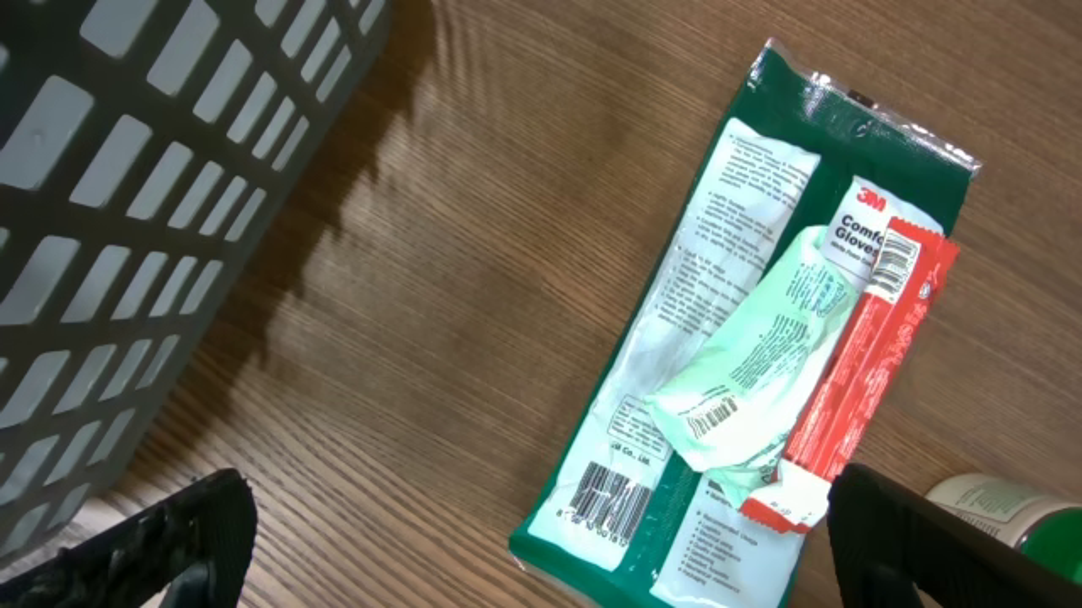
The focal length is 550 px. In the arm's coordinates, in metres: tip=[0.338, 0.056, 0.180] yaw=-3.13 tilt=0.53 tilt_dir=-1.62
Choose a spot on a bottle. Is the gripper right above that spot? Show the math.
Bottle: at (1035, 521)
Where the gripper would land: (528, 397)
Offset right in the picture ≈ 0.218 m
Offset up in the picture ≈ -0.046 m
Picture right, in the arm's axes = (cos(yaw), sin(yaw)) = (cos(-3.13), sin(-3.13)) = (-1.000, -0.012)
Picture up, in the arm's axes = (-sin(yaw), cos(yaw)) = (0.012, -1.000)
Move = offset right · picture right + offset up · picture up = 0.218 · (-1.000, -0.012) + (-0.046) · (0.012, -1.000) = (-0.219, 0.043) m
Target = tip + move = (0.338, 0.056) + (-0.219, 0.043) = (0.119, 0.099) m
Distance to move = √((-0.219)² + 0.043²) = 0.223 m
Lined up (within 0.02 m)? 0.223 ≥ 0.02, so no
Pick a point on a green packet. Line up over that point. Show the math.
Green packet: at (636, 534)
Where the gripper would land: (528, 397)
Offset right in the picture ≈ 0.054 m
Offset up in the picture ≈ -0.066 m
Picture right, in the arm's axes = (cos(yaw), sin(yaw)) = (cos(-3.13), sin(-3.13)) = (-1.000, -0.012)
Picture up, in the arm's axes = (-sin(yaw), cos(yaw)) = (0.012, -1.000)
Move = offset right · picture right + offset up · picture up = 0.054 · (-1.000, -0.012) + (-0.066) · (0.012, -1.000) = (-0.055, 0.065) m
Target = tip + move = (0.338, 0.056) + (-0.055, 0.065) = (0.283, 0.121) m
Distance to move = √((-0.055)² + 0.065²) = 0.085 m
Lined up before the move (within 0.02 m)? 0.085 ≥ 0.02, so no
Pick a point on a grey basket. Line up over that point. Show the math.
Grey basket: at (174, 98)
Where the gripper would land: (528, 397)
Offset right in the picture ≈ -0.112 m
Offset up in the picture ≈ 0.101 m
Picture right, in the arm's axes = (cos(yaw), sin(yaw)) = (cos(-3.13), sin(-3.13)) = (-1.000, -0.012)
Picture up, in the arm's axes = (-sin(yaw), cos(yaw)) = (0.012, -1.000)
Move = offset right · picture right + offset up · picture up = -0.112 · (-1.000, -0.012) + 0.101 · (0.012, -1.000) = (0.113, -0.100) m
Target = tip + move = (0.338, 0.056) + (0.113, -0.100) = (0.451, -0.044) m
Distance to move = √(0.113² + (-0.100)²) = 0.151 m
Lined up before the move (within 0.02 m)? 0.151 ≥ 0.02, so no
